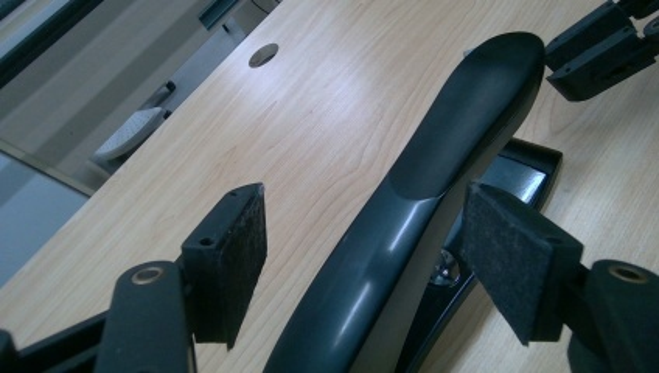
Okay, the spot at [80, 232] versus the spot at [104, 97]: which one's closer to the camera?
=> the spot at [80, 232]
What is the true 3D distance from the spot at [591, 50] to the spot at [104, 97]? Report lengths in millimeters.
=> 1487 mm
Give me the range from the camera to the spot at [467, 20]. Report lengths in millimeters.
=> 326 mm
